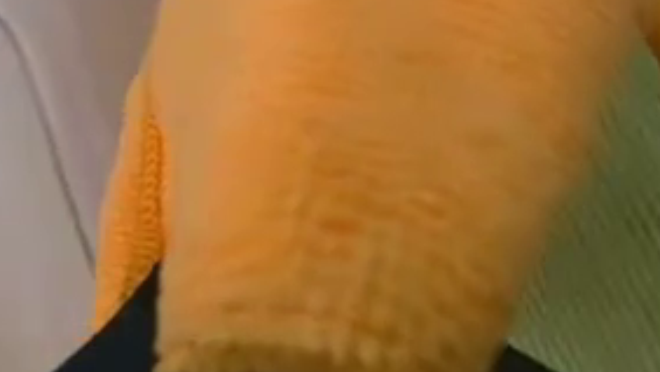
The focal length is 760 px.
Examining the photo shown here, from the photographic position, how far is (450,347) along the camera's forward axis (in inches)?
2.84

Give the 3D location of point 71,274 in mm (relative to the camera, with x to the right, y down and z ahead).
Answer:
(-95, 33, 269)

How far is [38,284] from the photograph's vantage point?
0.903ft

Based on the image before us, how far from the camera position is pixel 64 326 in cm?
27.0

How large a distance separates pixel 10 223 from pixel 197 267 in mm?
232

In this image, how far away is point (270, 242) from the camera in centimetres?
7.5

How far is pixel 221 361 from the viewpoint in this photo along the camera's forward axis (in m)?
0.067

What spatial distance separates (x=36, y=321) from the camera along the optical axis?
0.276 m

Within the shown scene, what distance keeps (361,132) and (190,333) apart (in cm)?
2.7

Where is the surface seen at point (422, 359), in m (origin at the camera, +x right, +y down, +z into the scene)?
(0.007, 0.014, 0.068)

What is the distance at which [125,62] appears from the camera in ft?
0.845

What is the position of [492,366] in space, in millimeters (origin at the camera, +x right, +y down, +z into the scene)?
(13, 15, 71)

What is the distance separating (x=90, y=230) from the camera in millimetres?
264

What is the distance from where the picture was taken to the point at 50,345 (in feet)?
0.897
